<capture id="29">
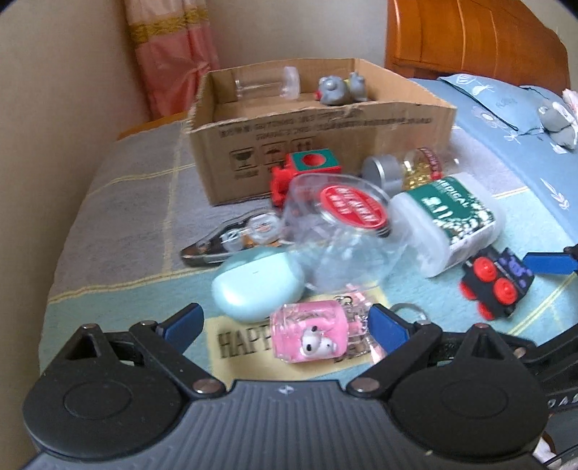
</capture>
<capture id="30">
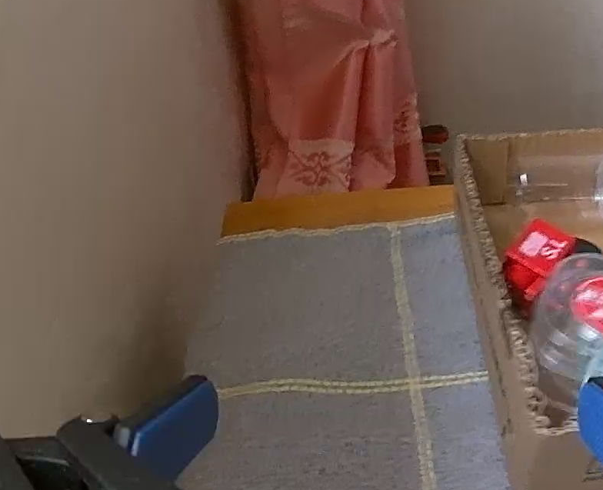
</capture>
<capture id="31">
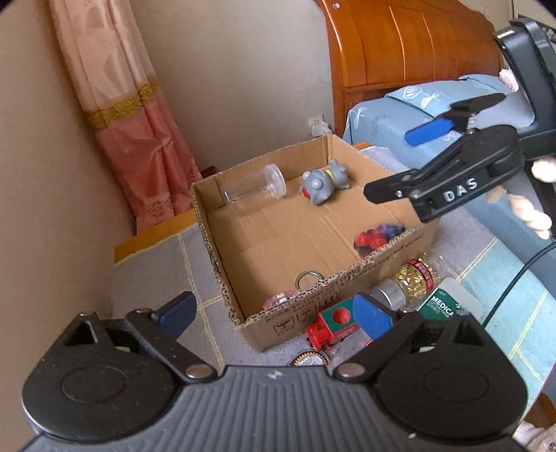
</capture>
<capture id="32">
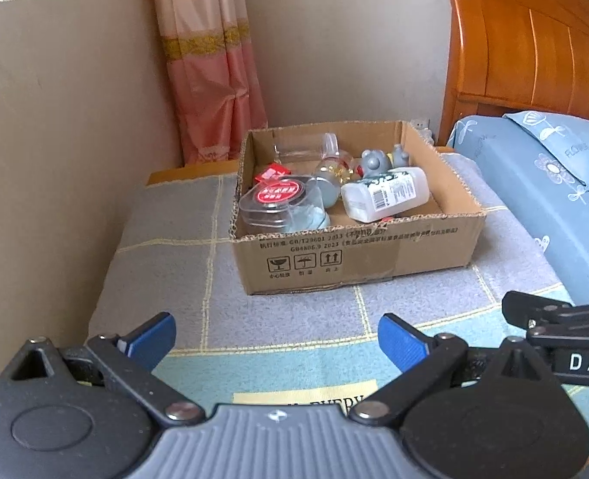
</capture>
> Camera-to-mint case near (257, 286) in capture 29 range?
15.3cm.
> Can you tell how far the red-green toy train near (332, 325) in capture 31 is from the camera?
Roughly 21.6cm.
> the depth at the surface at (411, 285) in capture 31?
Approximately 23.7cm.
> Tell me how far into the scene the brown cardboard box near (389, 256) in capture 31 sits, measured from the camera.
Depth: 23.5cm.
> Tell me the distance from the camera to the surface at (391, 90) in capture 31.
The depth is 93.5cm.
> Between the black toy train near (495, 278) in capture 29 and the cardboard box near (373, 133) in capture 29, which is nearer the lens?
The black toy train is closest.
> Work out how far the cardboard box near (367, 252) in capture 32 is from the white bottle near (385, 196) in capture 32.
~6.8cm
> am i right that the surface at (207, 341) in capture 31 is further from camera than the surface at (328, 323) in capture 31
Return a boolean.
true
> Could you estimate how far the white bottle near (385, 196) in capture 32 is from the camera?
It's about 31.6cm away.
